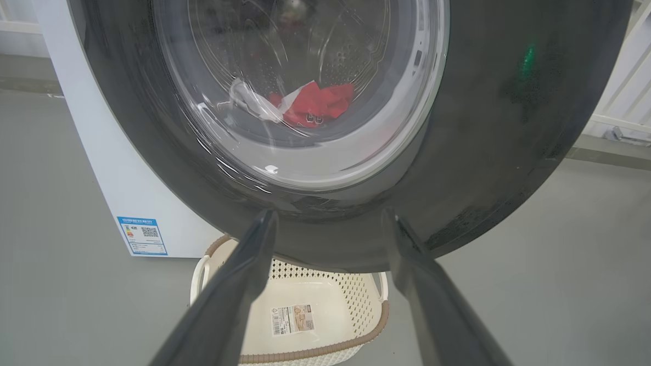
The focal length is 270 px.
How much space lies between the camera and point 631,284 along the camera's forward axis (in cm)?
72.2

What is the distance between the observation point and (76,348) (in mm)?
418

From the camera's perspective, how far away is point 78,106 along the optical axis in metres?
0.356

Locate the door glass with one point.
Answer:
[308,80]

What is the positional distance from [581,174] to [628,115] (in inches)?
16.23

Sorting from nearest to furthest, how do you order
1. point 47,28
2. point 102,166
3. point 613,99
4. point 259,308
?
1. point 47,28
2. point 102,166
3. point 259,308
4. point 613,99

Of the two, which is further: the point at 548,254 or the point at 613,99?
the point at 613,99

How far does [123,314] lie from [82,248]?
20.7cm

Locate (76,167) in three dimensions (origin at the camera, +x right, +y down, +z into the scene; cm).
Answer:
(-68.8, -4.5, 72.9)

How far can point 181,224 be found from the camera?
503 mm

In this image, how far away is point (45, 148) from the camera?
0.745 m

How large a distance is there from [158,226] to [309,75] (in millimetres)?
392

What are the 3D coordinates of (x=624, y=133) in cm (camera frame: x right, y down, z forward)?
(166.0, -28.2, 137.3)

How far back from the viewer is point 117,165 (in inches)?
16.40

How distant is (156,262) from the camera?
57.1 centimetres

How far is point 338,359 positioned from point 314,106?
0.406m

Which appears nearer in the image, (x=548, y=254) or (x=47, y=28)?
(x=47, y=28)

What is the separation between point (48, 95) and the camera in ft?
2.730

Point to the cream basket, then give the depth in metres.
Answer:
(308,321), 0.516 metres
